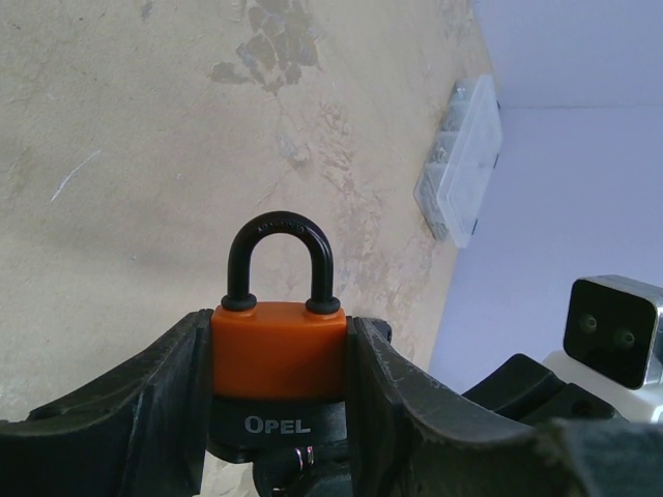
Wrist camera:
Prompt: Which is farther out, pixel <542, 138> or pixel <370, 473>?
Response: pixel <542, 138>

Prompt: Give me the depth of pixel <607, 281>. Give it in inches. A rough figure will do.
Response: 8 inches

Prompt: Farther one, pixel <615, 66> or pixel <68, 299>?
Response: pixel <615, 66>

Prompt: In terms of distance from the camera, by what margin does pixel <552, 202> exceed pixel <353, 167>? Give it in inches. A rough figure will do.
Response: 13 inches

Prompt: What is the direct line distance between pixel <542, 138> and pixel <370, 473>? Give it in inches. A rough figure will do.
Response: 33 inches

